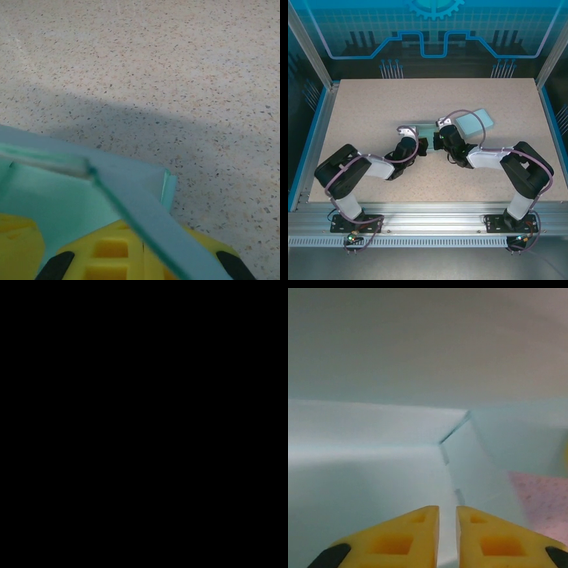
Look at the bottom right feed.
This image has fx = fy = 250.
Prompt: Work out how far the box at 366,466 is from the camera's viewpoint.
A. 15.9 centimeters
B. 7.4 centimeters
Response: A

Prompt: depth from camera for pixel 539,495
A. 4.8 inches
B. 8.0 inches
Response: B

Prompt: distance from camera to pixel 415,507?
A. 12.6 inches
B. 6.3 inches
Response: B

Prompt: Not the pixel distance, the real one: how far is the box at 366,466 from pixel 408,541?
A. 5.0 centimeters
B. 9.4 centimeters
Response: B

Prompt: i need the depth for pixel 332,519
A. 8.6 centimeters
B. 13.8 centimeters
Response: B

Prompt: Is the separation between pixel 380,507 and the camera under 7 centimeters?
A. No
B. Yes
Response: A

